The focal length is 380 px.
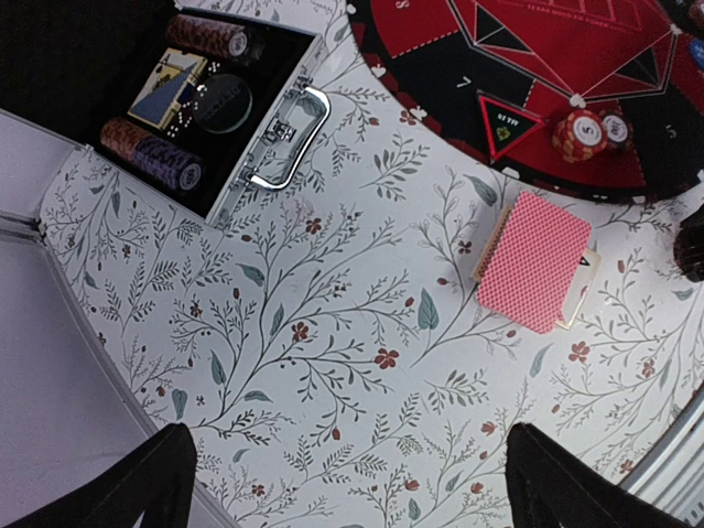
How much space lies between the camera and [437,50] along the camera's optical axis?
0.31 m

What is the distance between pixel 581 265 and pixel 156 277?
15.15 inches

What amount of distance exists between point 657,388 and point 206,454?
16.85 inches

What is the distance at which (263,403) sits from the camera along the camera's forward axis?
0.31m

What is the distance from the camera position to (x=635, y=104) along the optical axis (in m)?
0.27

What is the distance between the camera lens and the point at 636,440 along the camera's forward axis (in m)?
0.25

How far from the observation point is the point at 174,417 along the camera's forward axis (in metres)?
0.33

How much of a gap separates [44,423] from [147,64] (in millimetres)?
407

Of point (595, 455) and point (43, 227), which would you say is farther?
point (43, 227)

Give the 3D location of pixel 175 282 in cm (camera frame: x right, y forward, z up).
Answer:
(-17.2, 33.9, -1.9)

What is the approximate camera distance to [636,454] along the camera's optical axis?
0.24m

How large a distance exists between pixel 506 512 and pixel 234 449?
25.5 cm

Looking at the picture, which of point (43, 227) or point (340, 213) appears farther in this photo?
point (43, 227)

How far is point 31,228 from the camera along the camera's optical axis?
1.364 ft

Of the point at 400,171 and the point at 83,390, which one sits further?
the point at 83,390

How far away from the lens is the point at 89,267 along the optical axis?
365 millimetres

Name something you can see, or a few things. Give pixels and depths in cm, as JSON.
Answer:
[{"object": "pink-backed card deck", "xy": [533, 259], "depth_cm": 24.8}]

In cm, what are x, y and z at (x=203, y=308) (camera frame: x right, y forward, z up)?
(-13.9, 33.1, -4.1)
